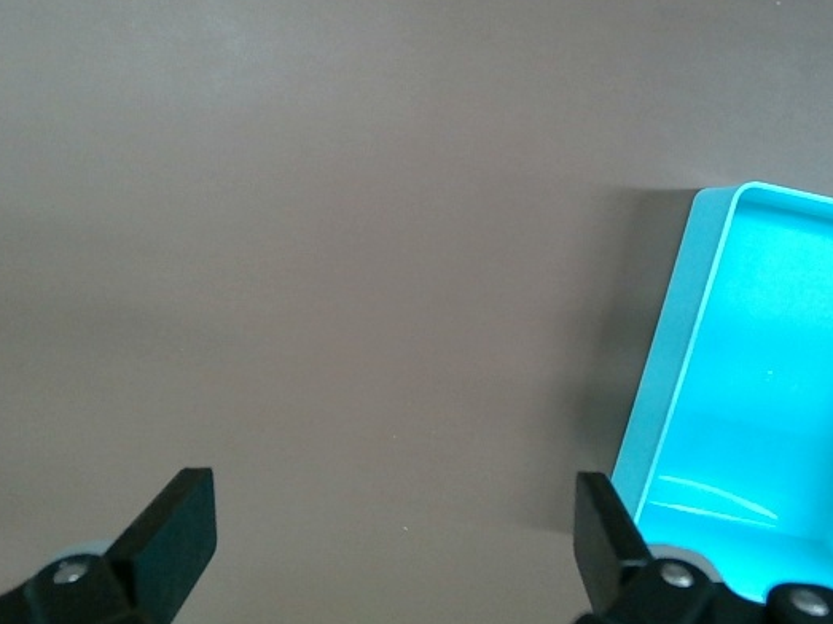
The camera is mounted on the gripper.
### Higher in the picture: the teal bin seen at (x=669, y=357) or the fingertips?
the teal bin seen at (x=669, y=357)

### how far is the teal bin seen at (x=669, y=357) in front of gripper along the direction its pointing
0.316 metres

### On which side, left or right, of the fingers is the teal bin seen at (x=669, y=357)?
right

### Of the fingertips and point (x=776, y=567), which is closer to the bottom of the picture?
point (x=776, y=567)

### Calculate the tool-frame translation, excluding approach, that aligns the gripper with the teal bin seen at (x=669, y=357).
0.194 metres to the right, 0.053 metres down

